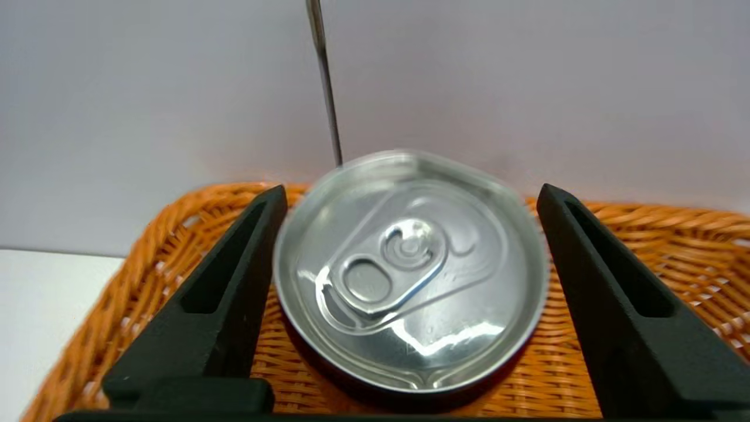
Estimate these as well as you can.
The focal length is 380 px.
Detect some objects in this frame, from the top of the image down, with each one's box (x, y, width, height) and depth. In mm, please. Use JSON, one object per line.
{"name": "thin metal rod", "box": [306, 0, 37, 166], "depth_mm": 139}
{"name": "brown wicker basket", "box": [22, 183, 728, 238], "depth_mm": 172}

